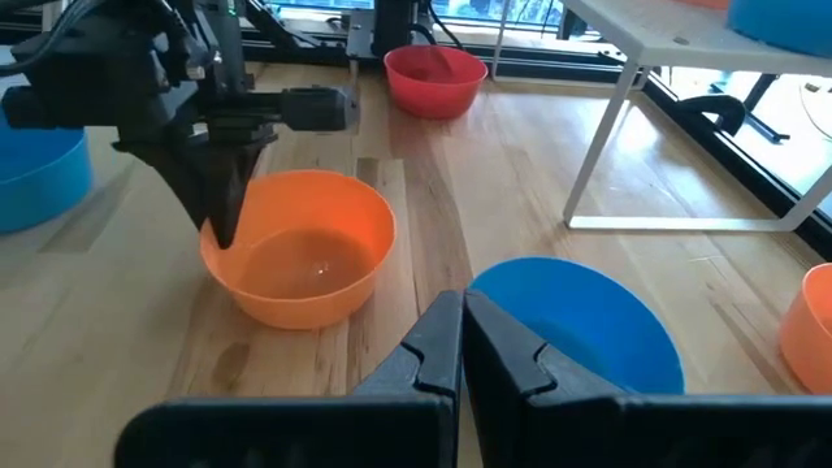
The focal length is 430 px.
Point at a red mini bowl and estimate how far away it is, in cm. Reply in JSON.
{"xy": [437, 73], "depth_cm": 53.6}
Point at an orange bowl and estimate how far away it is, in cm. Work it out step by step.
Location: (295, 268)
Endpoints: (239, 303), (369, 187)
Span in pixels = √((369 - 239)² + (303 - 187)²) = 174 px
Physical span ≈ 11.4 cm
Distance = focal length · physical span / span in pixels = 430 · 11.4 / 174 = 28.2 cm
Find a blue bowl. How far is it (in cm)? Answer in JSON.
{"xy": [579, 310], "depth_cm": 27.6}
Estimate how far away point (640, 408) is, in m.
0.037
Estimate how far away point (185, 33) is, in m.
0.202
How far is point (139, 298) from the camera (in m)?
0.274
